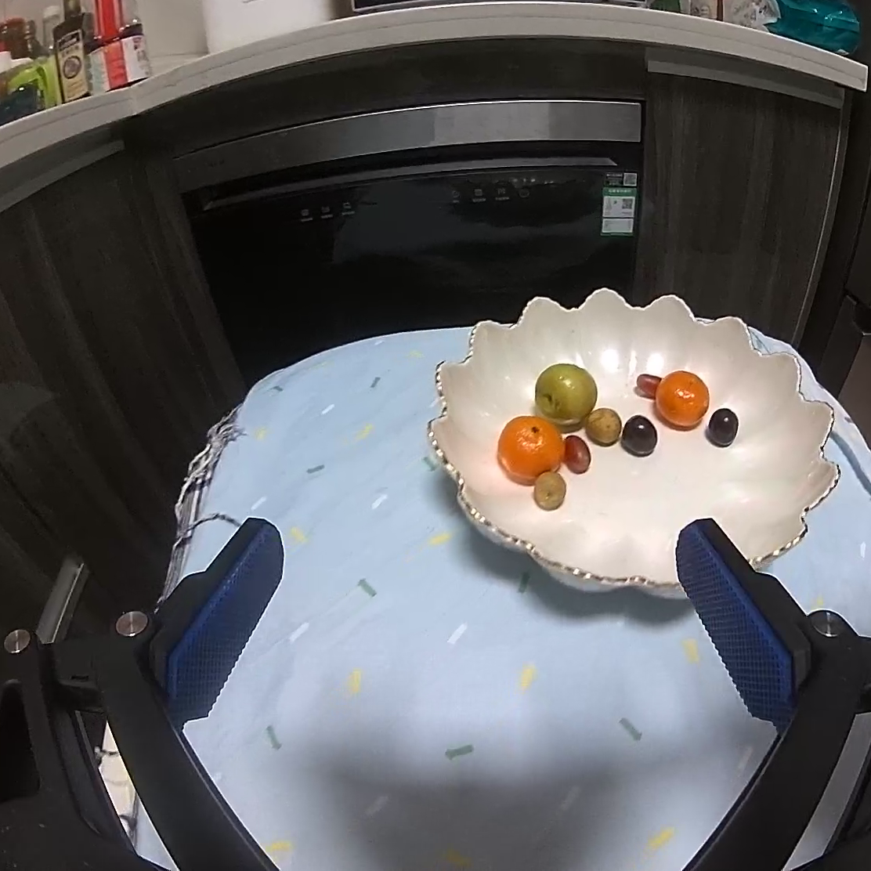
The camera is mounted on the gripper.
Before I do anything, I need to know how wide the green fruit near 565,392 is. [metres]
0.046
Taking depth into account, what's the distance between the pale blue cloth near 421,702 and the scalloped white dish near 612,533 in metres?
0.158
